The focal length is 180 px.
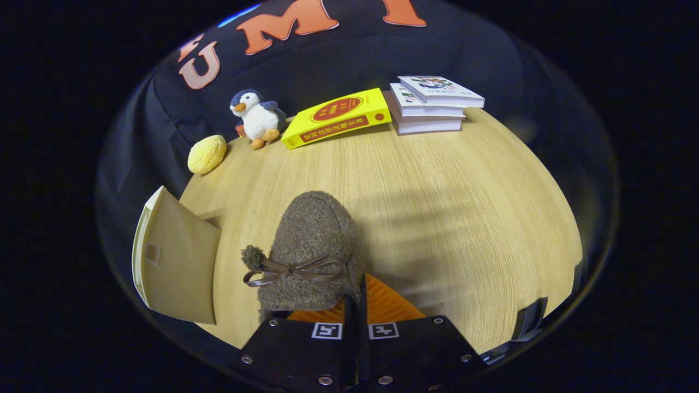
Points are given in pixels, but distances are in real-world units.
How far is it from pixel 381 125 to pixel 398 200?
239 mm

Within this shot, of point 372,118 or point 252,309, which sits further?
point 372,118

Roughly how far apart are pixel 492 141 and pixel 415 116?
0.626 ft

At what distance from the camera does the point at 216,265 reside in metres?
0.26

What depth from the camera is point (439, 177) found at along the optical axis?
10.52 inches

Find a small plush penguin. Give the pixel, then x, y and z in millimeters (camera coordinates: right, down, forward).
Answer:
(255, 116), at (-291, -291, 403)

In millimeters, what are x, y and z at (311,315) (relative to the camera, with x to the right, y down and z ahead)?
(-25, 74, 81)

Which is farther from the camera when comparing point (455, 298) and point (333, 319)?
point (455, 298)

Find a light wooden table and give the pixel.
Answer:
[437,180]

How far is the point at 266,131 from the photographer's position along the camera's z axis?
438 millimetres

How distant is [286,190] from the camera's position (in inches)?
12.82

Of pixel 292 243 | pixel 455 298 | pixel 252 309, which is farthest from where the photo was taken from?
pixel 252 309

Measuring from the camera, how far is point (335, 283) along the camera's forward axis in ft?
0.36

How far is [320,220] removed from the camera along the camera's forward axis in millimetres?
149

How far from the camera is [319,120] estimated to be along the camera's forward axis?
0.37m

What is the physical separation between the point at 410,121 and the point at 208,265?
1.736 feet

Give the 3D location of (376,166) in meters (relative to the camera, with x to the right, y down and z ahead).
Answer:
(0.038, -0.076, 0.309)

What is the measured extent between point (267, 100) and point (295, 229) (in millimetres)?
727

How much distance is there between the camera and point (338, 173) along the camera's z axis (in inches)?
12.50
